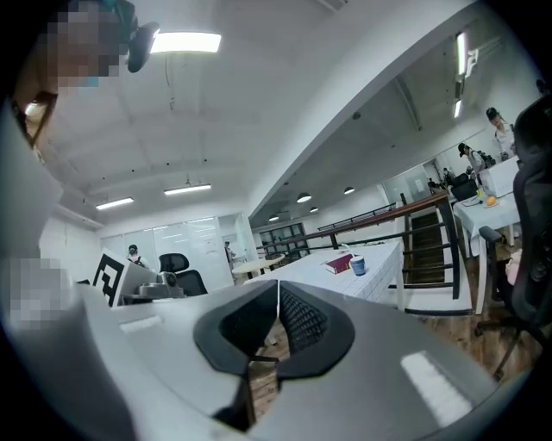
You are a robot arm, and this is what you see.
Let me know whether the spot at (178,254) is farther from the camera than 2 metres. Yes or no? no
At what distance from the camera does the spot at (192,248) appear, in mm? 3620 millimetres
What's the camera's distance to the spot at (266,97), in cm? 203.9 centimetres
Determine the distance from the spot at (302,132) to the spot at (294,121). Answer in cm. 31.0 centimetres
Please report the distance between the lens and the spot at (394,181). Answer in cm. 369.1 centimetres
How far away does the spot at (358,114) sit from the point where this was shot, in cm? 186.7 centimetres
